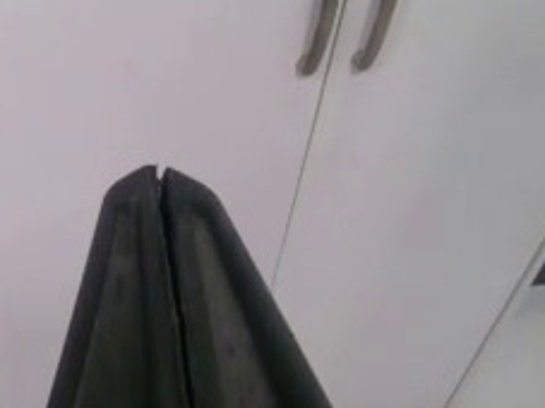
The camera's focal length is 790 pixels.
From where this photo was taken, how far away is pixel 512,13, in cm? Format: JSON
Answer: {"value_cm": 56.4}
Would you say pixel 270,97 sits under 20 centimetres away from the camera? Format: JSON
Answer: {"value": false}
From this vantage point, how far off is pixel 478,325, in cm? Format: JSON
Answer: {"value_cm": 85.2}
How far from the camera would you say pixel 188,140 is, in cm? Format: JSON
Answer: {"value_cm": 55.2}
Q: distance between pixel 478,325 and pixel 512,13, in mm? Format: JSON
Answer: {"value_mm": 381}
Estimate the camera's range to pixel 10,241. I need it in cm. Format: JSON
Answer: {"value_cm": 56.1}
